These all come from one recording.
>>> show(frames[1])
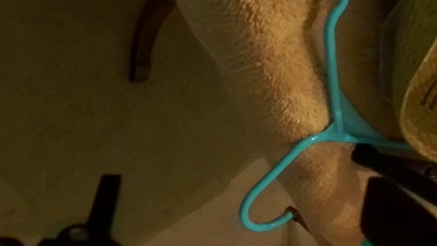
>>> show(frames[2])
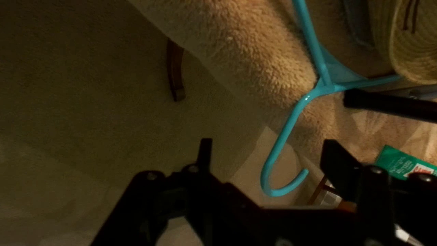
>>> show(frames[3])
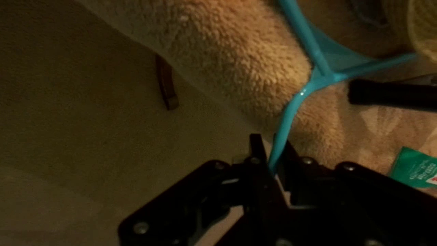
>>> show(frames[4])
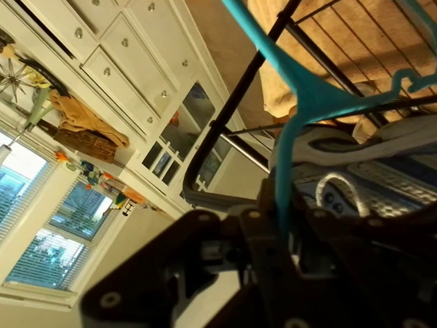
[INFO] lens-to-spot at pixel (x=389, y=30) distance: 0.517 meters
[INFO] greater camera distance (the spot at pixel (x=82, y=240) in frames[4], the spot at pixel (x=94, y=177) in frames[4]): the spot at pixel (x=82, y=240) in frames[4]
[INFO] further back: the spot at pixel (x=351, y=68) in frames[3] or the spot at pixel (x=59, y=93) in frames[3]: the spot at pixel (x=59, y=93) in frames[3]
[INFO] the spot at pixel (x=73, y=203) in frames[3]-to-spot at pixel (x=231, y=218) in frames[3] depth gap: 0.375 meters
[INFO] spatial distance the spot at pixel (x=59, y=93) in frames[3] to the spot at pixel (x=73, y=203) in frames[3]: 0.349 meters
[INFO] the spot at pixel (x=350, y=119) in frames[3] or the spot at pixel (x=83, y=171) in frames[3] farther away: the spot at pixel (x=83, y=171) in frames[3]
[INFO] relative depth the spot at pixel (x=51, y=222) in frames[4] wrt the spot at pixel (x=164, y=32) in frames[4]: 0.449 meters
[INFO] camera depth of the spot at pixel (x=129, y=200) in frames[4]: 2.372 meters
